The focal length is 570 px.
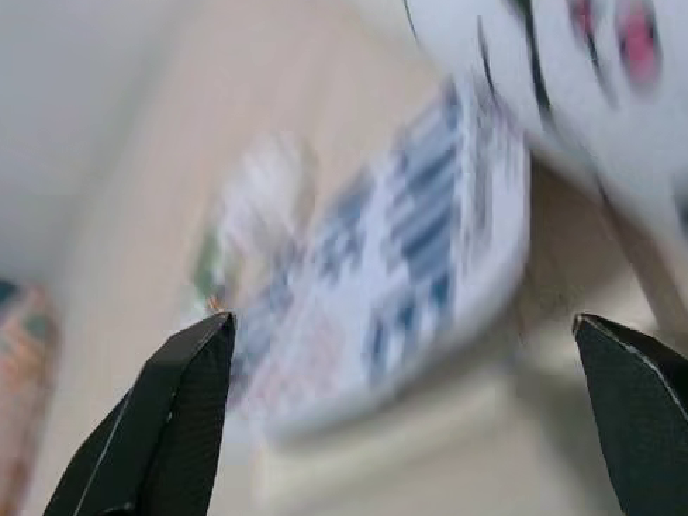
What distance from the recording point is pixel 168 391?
8.0cm

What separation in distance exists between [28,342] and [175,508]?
3.247 feet

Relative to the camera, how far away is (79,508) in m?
0.07

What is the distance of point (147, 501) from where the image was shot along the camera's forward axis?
0.07 metres

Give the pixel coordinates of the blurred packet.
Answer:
(403, 236)

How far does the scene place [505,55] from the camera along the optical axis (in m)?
0.12

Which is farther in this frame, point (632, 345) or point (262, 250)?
point (262, 250)

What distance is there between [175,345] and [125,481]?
31 mm

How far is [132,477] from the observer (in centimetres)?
6.8

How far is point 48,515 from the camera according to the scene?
0.216 feet

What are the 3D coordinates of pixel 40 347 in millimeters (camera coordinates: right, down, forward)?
(-496, 147, 940)

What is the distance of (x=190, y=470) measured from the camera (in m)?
0.08

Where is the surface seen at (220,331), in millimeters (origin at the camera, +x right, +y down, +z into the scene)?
(-22, 13, 104)

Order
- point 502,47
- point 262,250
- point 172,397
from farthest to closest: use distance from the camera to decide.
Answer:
point 262,250 > point 502,47 > point 172,397

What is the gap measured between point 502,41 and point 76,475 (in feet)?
0.37

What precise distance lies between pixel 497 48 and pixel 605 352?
7.0 cm

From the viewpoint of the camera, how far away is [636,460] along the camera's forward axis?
0.281ft

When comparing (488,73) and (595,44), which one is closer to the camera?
(595,44)
